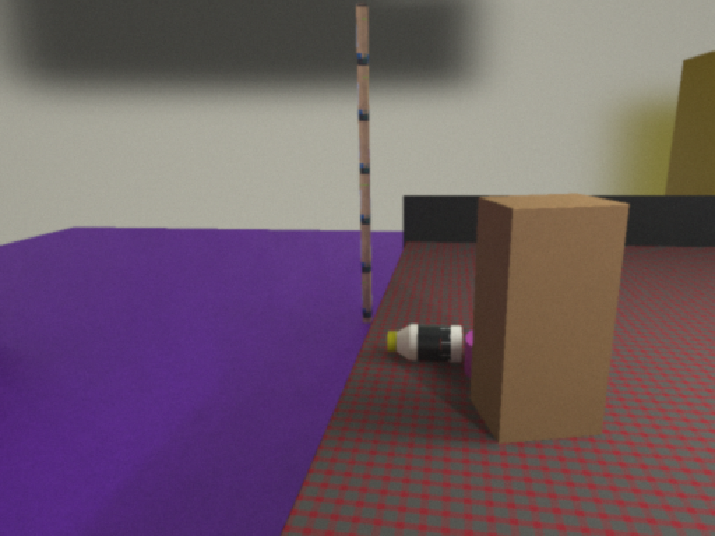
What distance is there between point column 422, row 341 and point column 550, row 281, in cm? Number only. 25.6
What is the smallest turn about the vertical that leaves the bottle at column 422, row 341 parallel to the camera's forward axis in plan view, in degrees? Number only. 82
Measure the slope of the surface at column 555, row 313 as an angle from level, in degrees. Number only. 90
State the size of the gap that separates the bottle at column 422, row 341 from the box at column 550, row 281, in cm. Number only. 8.5
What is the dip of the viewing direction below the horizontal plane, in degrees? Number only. 15
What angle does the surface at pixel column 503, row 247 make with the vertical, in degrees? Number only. 0
